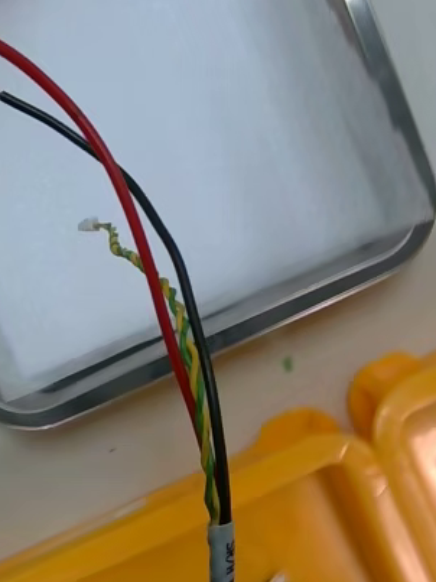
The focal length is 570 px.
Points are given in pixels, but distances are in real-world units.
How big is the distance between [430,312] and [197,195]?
146mm

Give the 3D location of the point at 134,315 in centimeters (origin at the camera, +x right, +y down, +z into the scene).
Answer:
(-4.4, 1.4, 30.5)

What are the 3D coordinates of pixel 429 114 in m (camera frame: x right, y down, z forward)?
(0.113, -0.094, 0.310)

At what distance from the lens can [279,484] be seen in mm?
255

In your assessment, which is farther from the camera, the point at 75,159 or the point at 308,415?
the point at 308,415

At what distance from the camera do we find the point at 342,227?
0.31m

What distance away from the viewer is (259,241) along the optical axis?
0.30 m

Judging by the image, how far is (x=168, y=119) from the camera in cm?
29.8

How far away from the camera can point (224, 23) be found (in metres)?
0.30

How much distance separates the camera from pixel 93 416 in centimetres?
31.6

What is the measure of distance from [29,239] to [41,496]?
146mm

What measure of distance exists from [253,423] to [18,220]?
0.17m

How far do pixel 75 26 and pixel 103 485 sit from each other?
9.63 inches

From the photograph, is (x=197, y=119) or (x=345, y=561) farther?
(x=345, y=561)

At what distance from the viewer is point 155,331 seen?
0.31 m

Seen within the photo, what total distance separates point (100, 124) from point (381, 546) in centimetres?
25.2

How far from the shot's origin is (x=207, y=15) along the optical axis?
0.30 metres

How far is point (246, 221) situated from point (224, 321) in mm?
54

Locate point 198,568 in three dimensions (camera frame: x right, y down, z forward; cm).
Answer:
(-1.2, 16.3, 32.3)

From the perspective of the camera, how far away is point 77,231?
0.30 meters
